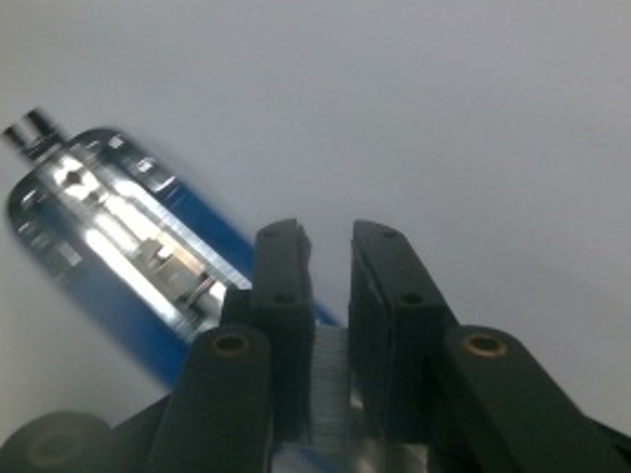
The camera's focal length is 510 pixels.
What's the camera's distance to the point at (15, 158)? approx. 0.207m
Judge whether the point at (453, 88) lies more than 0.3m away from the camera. no
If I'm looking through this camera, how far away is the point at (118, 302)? approx. 0.161m
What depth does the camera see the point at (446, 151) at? approx. 0.197m
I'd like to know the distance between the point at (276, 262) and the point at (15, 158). approx. 0.177m
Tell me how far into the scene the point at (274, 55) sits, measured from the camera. approx. 0.226m
